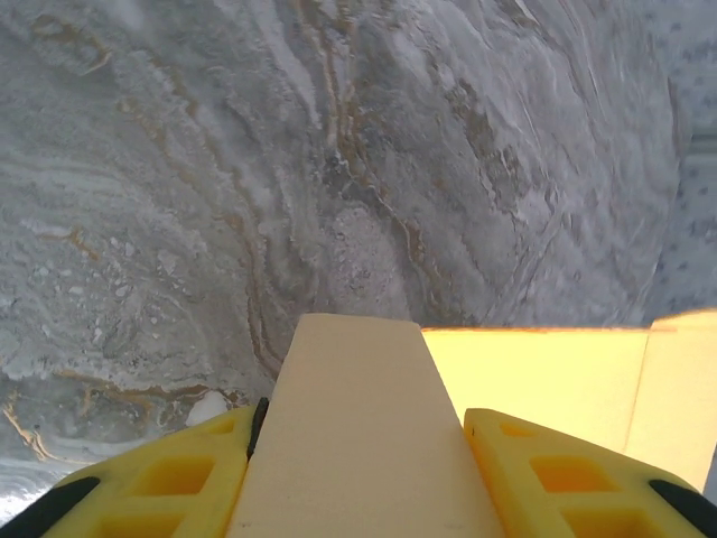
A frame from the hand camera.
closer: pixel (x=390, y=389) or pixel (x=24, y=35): pixel (x=390, y=389)
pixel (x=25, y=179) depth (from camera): 15 cm
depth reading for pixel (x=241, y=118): 20 cm
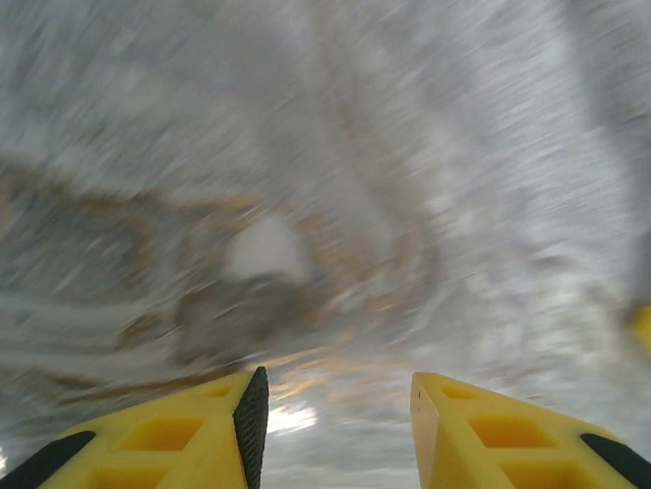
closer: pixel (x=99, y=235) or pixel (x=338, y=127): pixel (x=99, y=235)
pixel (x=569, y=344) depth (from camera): 17 cm
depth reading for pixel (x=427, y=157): 12 cm
